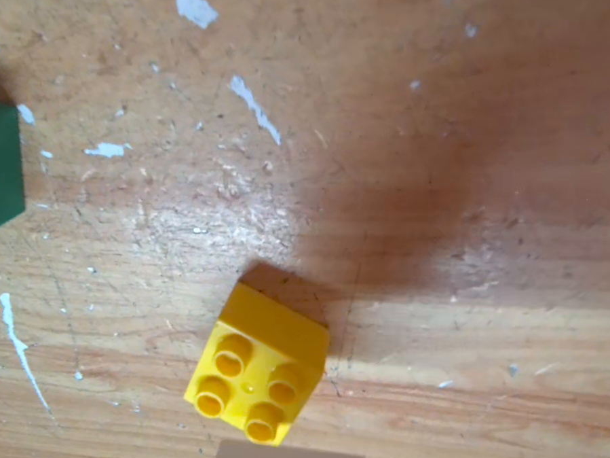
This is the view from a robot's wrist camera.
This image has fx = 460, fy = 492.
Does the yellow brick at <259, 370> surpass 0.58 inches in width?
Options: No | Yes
Yes

